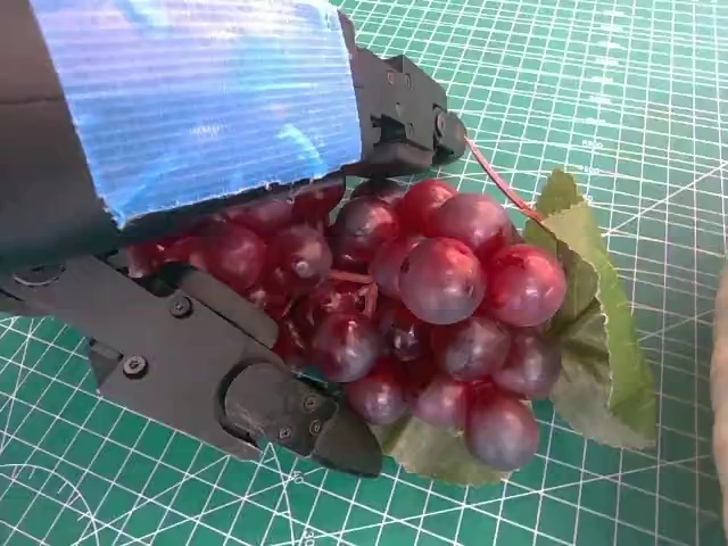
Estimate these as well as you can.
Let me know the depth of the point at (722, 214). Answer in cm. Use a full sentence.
The point at (722, 214) appears at a camera distance of 16.2 cm.

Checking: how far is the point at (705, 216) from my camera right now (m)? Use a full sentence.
The distance between the lens and the point at (705, 216) is 0.162 m.

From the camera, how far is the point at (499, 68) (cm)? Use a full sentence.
From the lens, the point at (499, 68) is about 21.5 cm away.

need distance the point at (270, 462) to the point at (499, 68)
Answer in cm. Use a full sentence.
The real-world distance between the point at (270, 462) and the point at (499, 68) is approximately 20.0 cm.

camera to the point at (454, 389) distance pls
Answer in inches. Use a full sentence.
The point at (454, 389) sits 4.3 in from the camera.

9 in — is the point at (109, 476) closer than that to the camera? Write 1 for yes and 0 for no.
1

